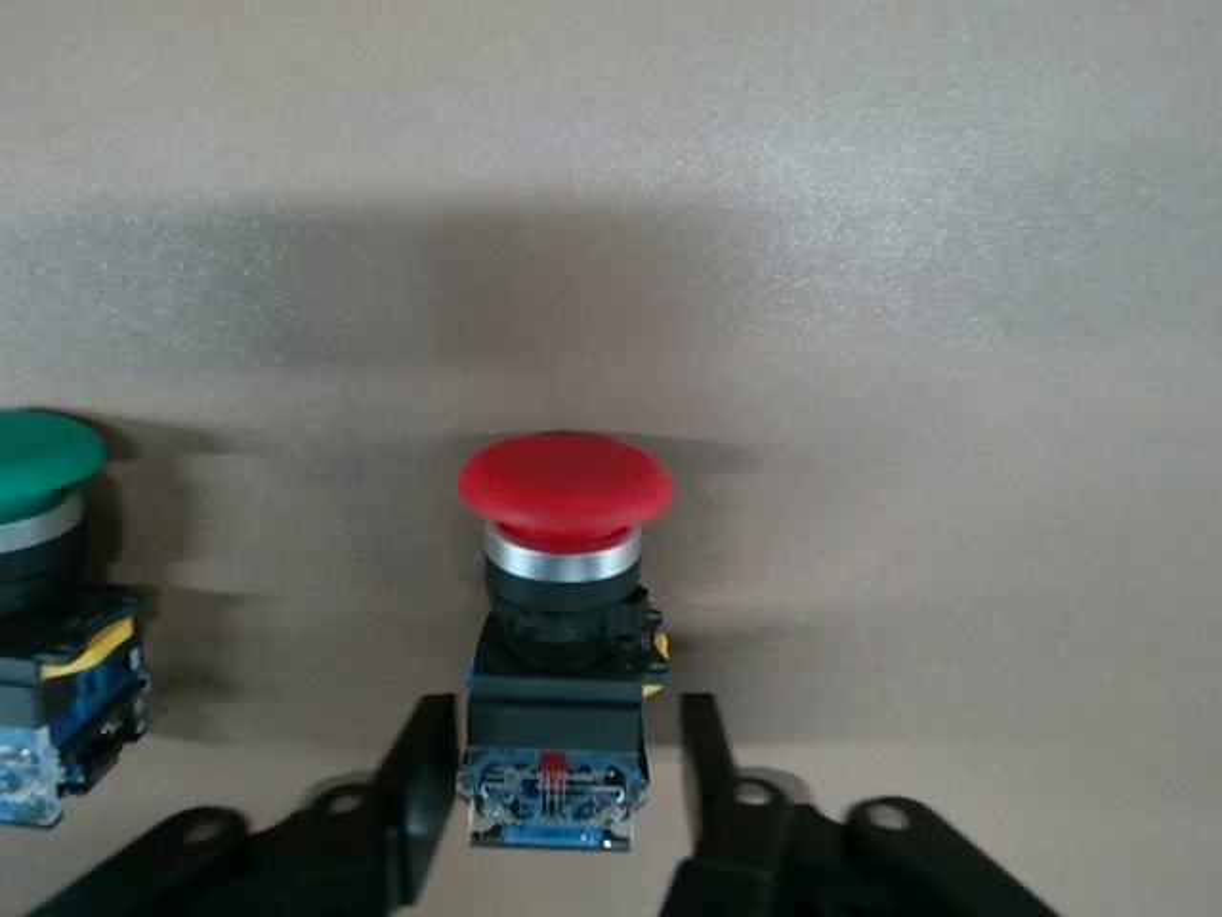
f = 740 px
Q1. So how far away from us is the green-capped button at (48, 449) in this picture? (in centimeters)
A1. 14.0

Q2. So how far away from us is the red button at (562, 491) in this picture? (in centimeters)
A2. 12.9

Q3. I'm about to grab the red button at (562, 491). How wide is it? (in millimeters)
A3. 38

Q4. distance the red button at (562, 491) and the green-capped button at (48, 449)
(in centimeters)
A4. 10.0

